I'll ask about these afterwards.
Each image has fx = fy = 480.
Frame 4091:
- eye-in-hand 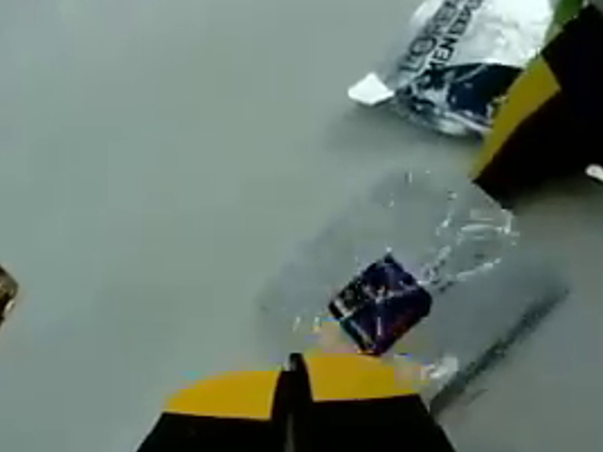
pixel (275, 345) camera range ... 5.4 inches.
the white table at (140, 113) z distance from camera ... 8.7 inches.
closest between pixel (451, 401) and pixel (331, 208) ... Pixel (451, 401).
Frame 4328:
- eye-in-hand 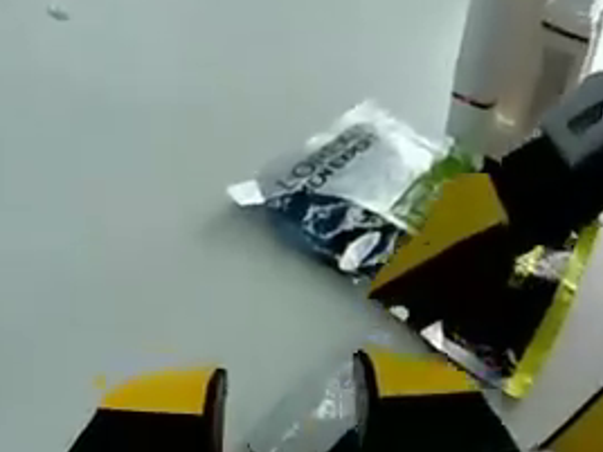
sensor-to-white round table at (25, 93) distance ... 11.4 inches.
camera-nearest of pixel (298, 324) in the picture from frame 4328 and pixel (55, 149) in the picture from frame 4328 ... Pixel (298, 324) in the picture from frame 4328.
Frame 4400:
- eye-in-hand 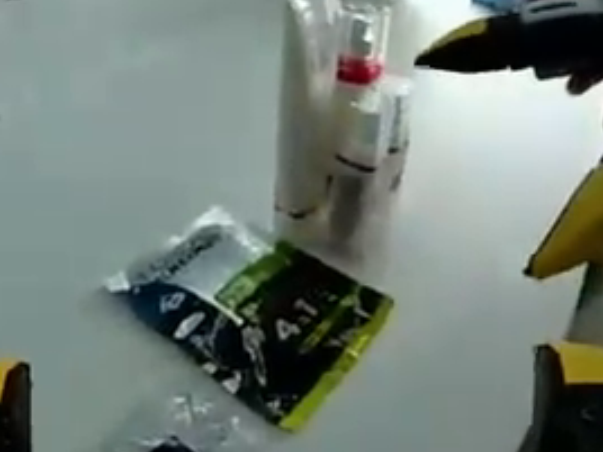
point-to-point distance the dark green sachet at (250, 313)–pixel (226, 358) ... 1.4 inches.
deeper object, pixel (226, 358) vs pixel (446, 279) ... Pixel (446, 279).
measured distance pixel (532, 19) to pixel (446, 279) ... 7.9 inches.
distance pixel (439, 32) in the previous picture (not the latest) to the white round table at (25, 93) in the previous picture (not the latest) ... 13.3 inches.
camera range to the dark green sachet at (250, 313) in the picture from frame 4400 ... 11.8 inches.
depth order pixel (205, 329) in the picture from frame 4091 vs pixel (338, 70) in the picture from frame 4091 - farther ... Pixel (338, 70) in the picture from frame 4091.
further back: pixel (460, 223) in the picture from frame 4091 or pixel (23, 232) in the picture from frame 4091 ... Pixel (23, 232) in the picture from frame 4091.
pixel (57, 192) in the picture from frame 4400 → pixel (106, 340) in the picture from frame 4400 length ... 6.6 inches.
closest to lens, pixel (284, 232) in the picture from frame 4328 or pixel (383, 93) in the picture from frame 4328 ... Pixel (284, 232) in the picture from frame 4328.
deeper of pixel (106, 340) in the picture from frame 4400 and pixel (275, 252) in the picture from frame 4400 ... Pixel (275, 252) in the picture from frame 4400.
